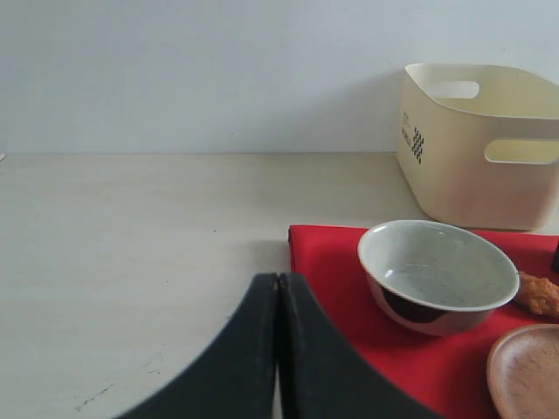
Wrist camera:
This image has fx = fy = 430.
How far off is the bowl from whoever took this picture? Round it. Don't use digits.

Thirty-nine centimetres

Measure the width of the bowl from the image. Round it. Don't use digits.

Eleven centimetres

